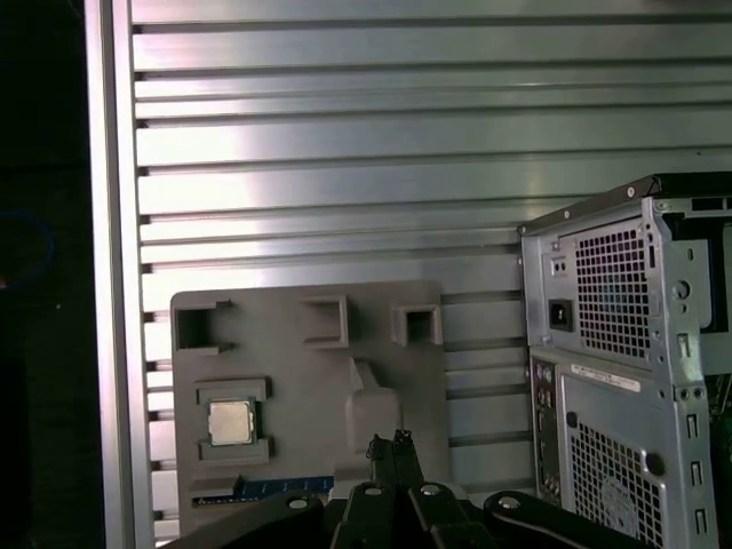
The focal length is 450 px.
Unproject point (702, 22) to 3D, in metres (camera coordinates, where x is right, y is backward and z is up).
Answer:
(0.304, -0.405, 0.233)

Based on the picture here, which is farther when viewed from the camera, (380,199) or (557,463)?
(380,199)

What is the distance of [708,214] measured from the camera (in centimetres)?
22.1

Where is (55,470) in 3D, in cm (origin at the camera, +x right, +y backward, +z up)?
(-80.8, -116.1, -49.5)

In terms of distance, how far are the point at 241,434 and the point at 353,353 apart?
0.106 m

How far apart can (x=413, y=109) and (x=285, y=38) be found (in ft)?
0.407

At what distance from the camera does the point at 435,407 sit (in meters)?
0.372

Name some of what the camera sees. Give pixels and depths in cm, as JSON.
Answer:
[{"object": "fixture", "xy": [299, 379], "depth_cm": 36.5}, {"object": "cpu", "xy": [231, 422], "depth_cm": 34.7}]

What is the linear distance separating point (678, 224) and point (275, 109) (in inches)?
11.92

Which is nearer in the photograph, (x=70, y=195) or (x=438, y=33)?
(x=438, y=33)

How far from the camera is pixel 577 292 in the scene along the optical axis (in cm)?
32.2

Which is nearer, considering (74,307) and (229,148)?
(229,148)

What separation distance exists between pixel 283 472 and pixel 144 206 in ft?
0.801

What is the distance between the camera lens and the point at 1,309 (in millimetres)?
1171

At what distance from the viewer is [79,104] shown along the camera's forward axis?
120.7 centimetres

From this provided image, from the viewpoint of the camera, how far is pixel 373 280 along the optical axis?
0.377 metres

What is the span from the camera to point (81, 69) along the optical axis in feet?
3.972

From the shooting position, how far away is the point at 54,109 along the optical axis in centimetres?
120.2
